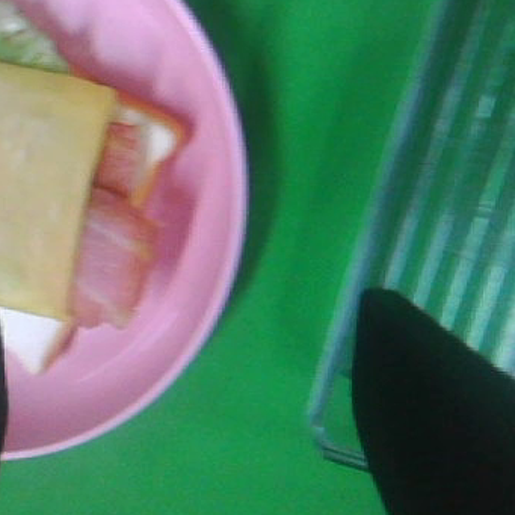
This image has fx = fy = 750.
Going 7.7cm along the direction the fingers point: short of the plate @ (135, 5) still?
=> Yes.
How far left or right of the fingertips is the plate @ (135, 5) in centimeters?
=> 0.7cm to the left.
